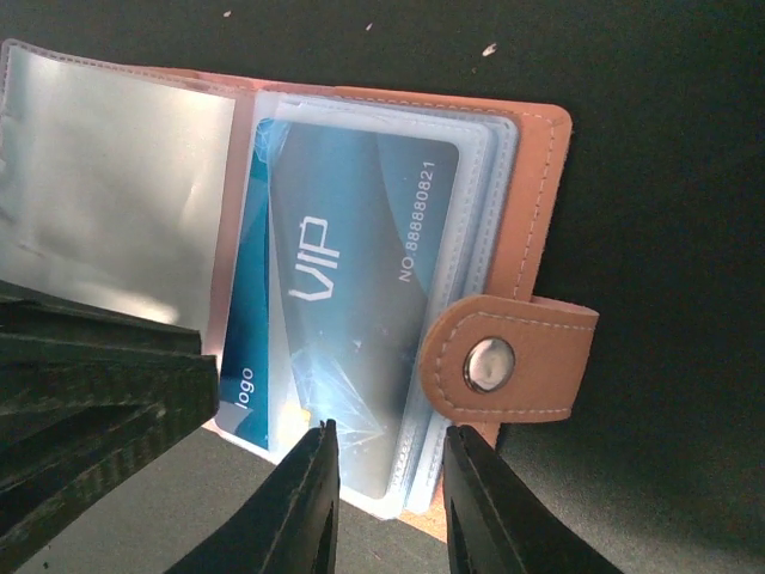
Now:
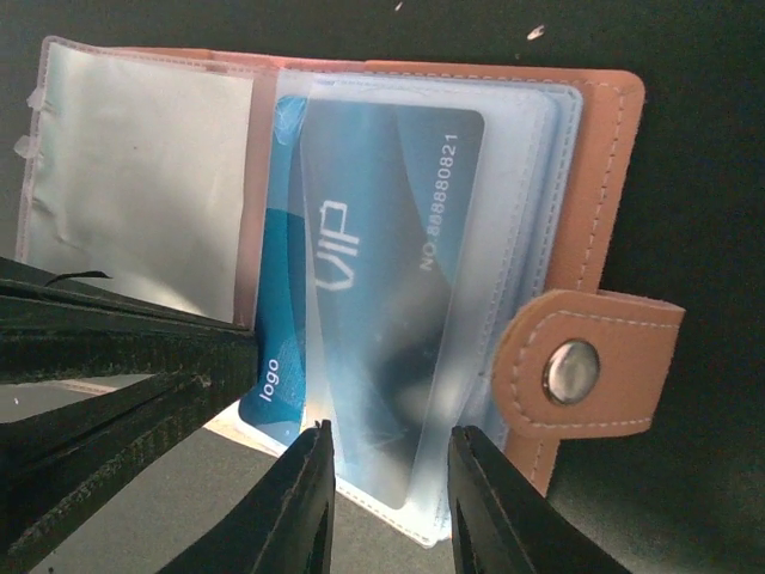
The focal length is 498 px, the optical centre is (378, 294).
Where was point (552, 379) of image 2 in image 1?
[472, 370]
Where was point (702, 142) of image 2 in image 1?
[618, 167]
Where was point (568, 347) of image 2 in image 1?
[486, 343]
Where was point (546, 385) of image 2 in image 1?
[467, 376]
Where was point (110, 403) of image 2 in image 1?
moved
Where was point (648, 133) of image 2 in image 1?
[574, 158]
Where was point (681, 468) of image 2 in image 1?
[608, 451]
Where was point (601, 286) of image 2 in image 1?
[535, 292]
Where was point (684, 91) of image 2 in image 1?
[603, 123]
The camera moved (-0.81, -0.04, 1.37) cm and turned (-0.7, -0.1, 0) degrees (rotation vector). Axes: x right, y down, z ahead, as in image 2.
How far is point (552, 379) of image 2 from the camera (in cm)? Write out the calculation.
Same point in image 1: (472, 370)
Lens distortion: small
With the camera's turn undone = (472, 370) rotated by (0.7, 0.1, 0) degrees = (473, 364)
Disparity in x = 473 - 552 = -79 px
Pixels from centre = 473 - 378 = 95 px
Depth = (focal length * move right - pixels from centre * move ahead) / disparity = (498 * (-0.81) - 95 * 1.37) / (-79) = (-403.38 - 130.15) / (-79) = -533.53 / (-79) = 6.8 cm
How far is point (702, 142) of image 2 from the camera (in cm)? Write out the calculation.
Same point in image 1: (618, 167)
Lens distortion: small
With the camera's turn undone = (618, 167) rotated by (0.7, 0.1, 0) degrees = (620, 160)
Disparity in x = 620 - 702 = -82 px
Pixels from centre = 620 - 378 = 242 px
Depth = (focal length * move right - pixels from centre * move ahead) / disparity = (498 * (-0.81) - 242 * 1.37) / (-82) = (-403.38 - 331.54) / (-82) = -734.92 / (-82) = 9.0 cm
